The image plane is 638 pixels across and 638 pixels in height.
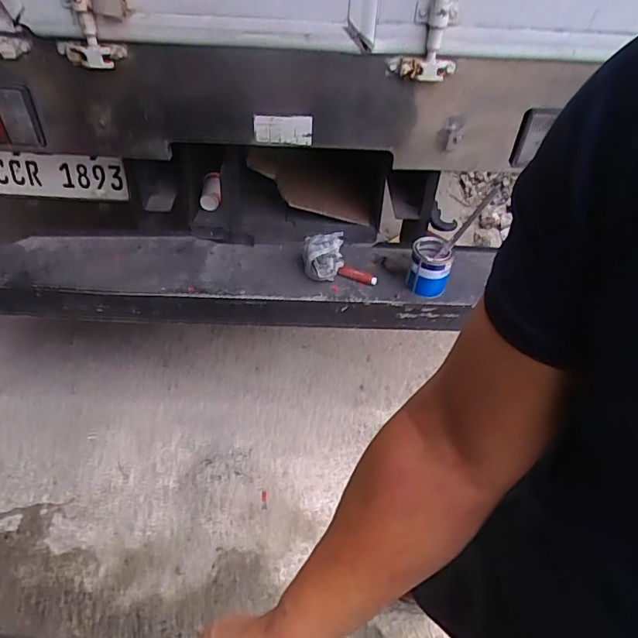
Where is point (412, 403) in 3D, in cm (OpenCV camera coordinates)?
(7.6, 6.9, 40.2)

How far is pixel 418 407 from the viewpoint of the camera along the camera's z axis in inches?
15.44

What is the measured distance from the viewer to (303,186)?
1242 millimetres

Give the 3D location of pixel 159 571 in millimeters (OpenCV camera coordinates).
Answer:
(-380, 602, 1177)

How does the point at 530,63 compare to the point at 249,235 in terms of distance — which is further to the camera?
the point at 249,235

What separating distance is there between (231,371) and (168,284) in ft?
1.470

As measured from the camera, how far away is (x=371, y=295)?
1.219 m

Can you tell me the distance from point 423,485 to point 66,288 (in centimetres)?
106.7

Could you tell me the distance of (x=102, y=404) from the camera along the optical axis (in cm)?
146.5

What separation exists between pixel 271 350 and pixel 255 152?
652 millimetres

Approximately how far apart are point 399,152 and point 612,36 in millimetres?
455

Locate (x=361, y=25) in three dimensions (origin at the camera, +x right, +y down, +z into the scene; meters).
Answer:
(0.080, -0.549, 0.921)

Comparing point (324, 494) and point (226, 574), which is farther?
point (324, 494)

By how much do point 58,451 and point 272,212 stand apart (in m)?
0.882

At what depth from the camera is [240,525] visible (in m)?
1.247

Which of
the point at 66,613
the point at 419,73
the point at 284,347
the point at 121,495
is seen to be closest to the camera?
the point at 419,73

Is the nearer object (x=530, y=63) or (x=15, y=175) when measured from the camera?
(x=530, y=63)

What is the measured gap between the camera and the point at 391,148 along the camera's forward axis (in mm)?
1108

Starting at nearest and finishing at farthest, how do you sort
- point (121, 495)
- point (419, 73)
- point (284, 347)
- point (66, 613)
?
1. point (419, 73)
2. point (66, 613)
3. point (121, 495)
4. point (284, 347)

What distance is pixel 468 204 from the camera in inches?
90.80

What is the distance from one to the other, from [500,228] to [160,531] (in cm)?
169.0

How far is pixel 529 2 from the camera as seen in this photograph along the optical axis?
93.3 cm

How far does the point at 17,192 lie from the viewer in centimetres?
134.3
